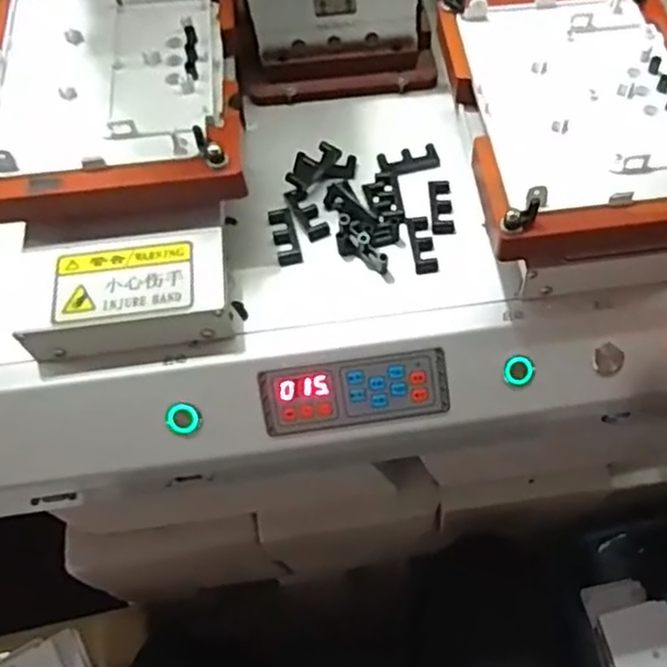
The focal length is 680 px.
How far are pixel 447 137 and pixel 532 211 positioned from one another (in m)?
0.156

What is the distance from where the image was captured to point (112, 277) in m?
0.438

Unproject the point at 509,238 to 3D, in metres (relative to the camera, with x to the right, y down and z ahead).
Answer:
(0.102, -0.054, 0.392)

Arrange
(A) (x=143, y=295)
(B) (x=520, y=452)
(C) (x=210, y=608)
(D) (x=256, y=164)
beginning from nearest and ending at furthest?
(A) (x=143, y=295) → (D) (x=256, y=164) → (B) (x=520, y=452) → (C) (x=210, y=608)

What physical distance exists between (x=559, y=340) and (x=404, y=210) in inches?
5.51

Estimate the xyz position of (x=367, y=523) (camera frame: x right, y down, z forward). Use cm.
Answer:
(3.8, 20.7, 72.9)

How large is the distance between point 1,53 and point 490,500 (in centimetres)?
57.6

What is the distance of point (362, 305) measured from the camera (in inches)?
17.80

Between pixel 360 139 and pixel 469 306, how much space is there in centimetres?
16.1

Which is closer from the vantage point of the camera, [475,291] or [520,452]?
[475,291]

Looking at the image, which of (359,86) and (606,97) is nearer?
(606,97)

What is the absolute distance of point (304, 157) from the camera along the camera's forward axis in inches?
20.40

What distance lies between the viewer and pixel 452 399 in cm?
43.3

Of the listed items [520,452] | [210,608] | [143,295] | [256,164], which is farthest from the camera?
[210,608]

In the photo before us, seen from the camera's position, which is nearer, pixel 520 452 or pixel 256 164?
pixel 256 164

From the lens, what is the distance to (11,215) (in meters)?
0.455

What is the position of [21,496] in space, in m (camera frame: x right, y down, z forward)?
(-0.205, 0.112, 0.483)

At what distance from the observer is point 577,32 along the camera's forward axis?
0.476 m

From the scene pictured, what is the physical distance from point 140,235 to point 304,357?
128 millimetres

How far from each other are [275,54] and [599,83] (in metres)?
0.242

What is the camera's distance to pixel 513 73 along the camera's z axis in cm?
45.8

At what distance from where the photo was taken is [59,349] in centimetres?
43.9

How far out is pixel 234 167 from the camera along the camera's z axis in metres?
0.436
